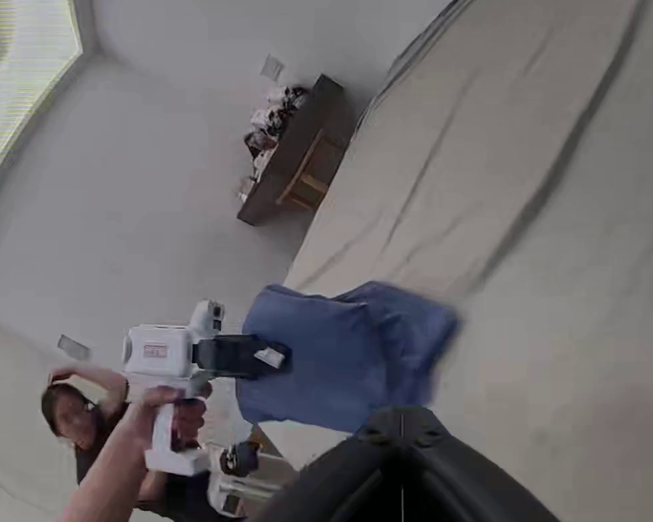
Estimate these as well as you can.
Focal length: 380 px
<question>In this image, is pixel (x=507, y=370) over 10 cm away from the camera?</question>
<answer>yes</answer>
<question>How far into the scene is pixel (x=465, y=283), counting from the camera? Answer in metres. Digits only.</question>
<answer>0.411</answer>
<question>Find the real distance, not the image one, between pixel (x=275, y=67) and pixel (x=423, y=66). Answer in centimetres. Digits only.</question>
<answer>110.2</answer>
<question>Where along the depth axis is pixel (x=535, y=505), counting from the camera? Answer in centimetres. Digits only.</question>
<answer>5.5</answer>
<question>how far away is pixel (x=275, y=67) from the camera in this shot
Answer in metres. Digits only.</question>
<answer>1.882</answer>
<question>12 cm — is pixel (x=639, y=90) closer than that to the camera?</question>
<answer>no</answer>
